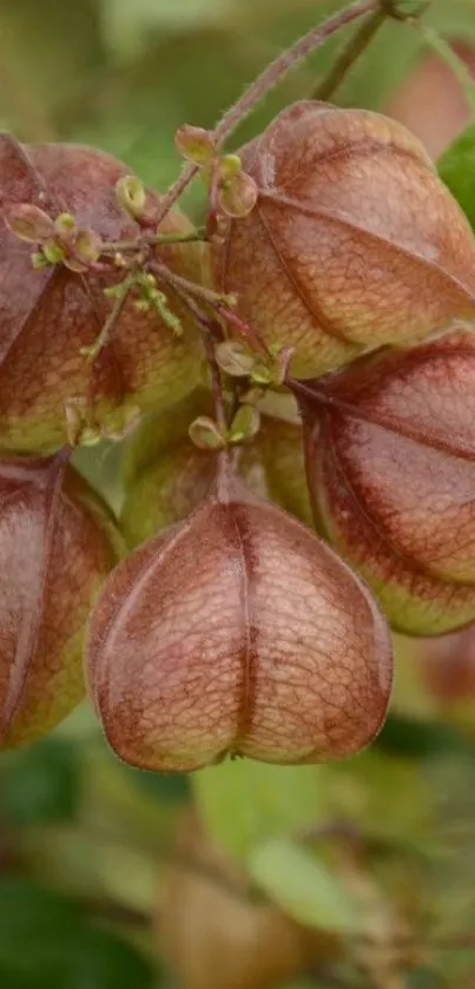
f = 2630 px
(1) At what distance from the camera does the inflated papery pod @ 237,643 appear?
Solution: about 10 in
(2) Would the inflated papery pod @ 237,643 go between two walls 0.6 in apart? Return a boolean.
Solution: false
